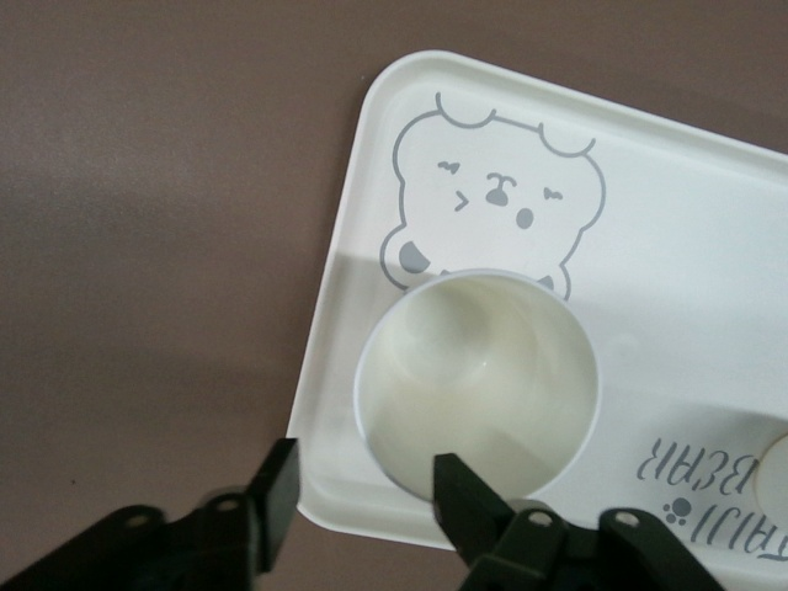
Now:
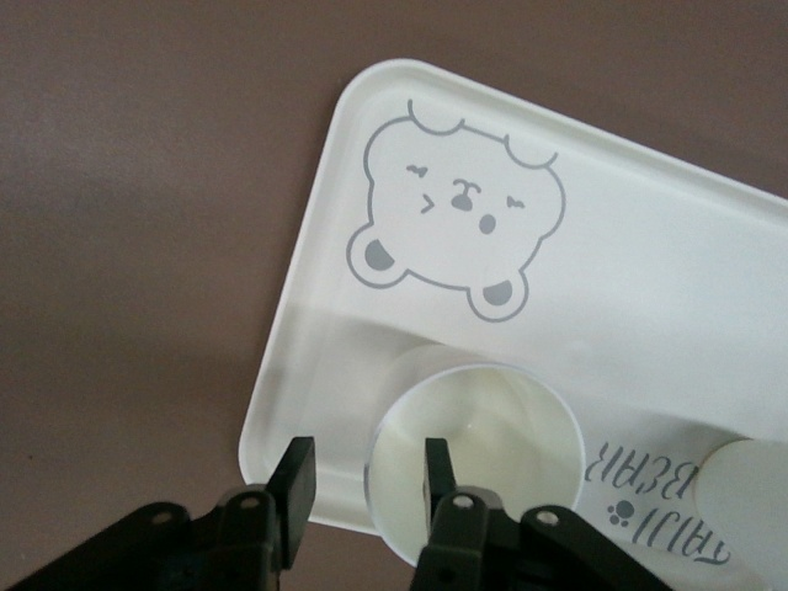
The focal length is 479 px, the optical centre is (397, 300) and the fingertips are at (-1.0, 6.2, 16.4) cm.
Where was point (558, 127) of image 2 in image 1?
[594, 111]
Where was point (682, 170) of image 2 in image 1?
[728, 147]
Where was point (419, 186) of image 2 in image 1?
[451, 183]
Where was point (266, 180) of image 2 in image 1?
[293, 186]
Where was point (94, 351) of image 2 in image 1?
[126, 370]
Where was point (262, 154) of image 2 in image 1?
[288, 160]
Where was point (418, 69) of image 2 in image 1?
[446, 60]
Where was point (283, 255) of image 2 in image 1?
[316, 262]
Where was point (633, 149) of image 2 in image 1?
[675, 129]
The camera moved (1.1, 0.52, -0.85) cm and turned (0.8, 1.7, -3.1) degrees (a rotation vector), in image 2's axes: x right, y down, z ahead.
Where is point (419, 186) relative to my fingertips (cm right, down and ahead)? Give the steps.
Same point in image 1: (451, 183)
Lens distortion: small
With the camera's turn undone = (451, 183) rotated by (-0.8, -1.7, 3.1) degrees = (443, 193)
Parallax in x = 443 − 419 = 24 px
Pixels from centre = 443 − 397 = 46 px
Depth = (focal length × move right − pixels from centre × move ahead) / parallax = (479 × 1.1 − 46 × (-0.85)) / 24 = (526.9 − (-39.1)) / 24 = 566 / 24 = 23.6 cm
Right of the camera = (x − centre x) × depth / focal length = (419 − 397) × 23.6 / 479 = 1.1 cm
Down from the camera = (y − centre y) × depth / focal length = (186 − 300) × 23.6 / 479 = -5.6 cm
From the fingertips = (right, down, depth) − fingertips = (1.1, -5.6, 23.6) − (-1.0, 6.2, 16.4) = (2.1, -11.8, 7.2) cm
Between the fingers? no
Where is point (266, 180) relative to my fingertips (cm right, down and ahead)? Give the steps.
Same point in image 1: (293, 186)
Lens distortion: small
With the camera's turn undone = (293, 186) rotated by (-0.8, -1.7, 3.1) degrees = (285, 186)
Parallax in x = 285 − 266 = 19 px
Pixels from centre = 285 − 397 = -112 px
Depth = (focal length × move right − pixels from centre × move ahead) / parallax = (479 × 1.1 − (-112) × (-0.85)) / 19 = (526.9 − 95.2) / 19 = 431.7 / 19 = 22.7 cm
Right of the camera = (x − centre x) × depth / focal length = (266 − 397) × 22.7 / 479 = -6.2 cm
Down from the camera = (y − centre y) × depth / focal length = (180 − 300) × 22.7 / 479 = -5.7 cm
From the fingertips = (right, down, depth) − fingertips = (-6.2, -5.7, 22.7) − (-1.0, 6.2, 16.4) = (-5.2, -11.9, 6.3) cm
Between the fingers? no
